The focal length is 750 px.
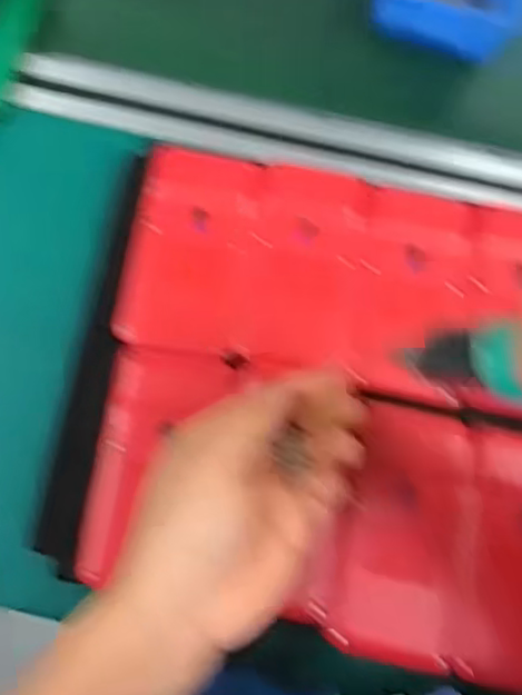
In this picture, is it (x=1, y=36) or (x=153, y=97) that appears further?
(x=153, y=97)

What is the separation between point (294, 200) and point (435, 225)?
84mm

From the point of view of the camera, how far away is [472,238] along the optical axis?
1.465ft

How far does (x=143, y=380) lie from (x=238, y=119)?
223mm

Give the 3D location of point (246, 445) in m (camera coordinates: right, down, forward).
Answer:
(-0.007, 0.041, 0.336)

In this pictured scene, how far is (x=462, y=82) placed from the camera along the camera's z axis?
1.760 feet

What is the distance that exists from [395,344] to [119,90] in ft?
0.866

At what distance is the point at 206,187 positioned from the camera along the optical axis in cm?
42.7

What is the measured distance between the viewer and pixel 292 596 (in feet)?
1.319

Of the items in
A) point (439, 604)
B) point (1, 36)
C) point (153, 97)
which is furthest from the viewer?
point (153, 97)

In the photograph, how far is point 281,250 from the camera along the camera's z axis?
1.417 feet

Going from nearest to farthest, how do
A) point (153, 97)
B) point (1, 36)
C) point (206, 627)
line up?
point (206, 627)
point (1, 36)
point (153, 97)

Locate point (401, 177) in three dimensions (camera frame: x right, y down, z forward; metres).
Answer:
(0.093, -0.114, 0.499)

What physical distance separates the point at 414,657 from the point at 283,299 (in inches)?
7.48

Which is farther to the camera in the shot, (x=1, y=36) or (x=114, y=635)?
(x=1, y=36)

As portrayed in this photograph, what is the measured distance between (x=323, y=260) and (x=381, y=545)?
0.153 meters

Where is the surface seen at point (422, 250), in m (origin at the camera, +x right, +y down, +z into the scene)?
(0.092, -0.057, 0.442)

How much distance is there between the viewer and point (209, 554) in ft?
1.044

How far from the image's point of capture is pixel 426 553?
41.1cm

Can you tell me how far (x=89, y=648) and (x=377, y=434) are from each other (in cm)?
18.0

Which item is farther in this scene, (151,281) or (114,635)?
(151,281)

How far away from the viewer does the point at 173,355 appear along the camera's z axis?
0.407m

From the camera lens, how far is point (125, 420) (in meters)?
0.401
